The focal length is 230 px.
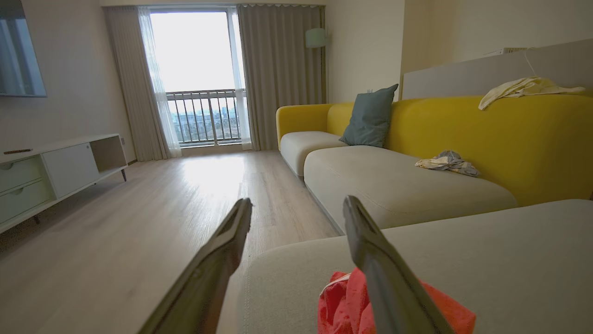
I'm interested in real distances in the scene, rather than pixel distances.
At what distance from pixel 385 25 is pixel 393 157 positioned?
59.28 inches

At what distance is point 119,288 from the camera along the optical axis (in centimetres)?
91.1

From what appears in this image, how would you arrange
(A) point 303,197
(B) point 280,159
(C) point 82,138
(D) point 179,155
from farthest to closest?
1. (D) point 179,155
2. (B) point 280,159
3. (C) point 82,138
4. (A) point 303,197

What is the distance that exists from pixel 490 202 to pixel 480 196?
3.2 centimetres

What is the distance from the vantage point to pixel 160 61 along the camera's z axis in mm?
3145

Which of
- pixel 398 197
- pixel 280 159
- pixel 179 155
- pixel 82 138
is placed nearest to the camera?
pixel 398 197

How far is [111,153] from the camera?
211.5 centimetres

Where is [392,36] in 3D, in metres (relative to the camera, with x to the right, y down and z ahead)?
(0.832, -1.123, 1.962)

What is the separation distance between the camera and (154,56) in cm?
306.7

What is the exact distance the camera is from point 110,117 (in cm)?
269.1

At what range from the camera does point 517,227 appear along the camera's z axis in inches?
20.66

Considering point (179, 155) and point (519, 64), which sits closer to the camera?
point (519, 64)

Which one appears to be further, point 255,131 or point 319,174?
point 255,131

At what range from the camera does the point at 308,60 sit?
135.90 inches

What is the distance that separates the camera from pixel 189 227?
1.364 meters

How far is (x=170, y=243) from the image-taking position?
1207 mm

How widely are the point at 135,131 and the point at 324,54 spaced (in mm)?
2914

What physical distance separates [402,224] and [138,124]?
350.5 centimetres

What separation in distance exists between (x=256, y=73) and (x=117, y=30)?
1801 millimetres

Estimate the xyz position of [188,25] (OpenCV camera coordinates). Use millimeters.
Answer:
(-1485, -1958, 3135)

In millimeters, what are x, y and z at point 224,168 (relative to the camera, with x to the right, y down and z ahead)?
(-796, 19, 2591)

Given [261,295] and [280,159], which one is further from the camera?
[280,159]

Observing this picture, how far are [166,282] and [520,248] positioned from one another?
1140 millimetres
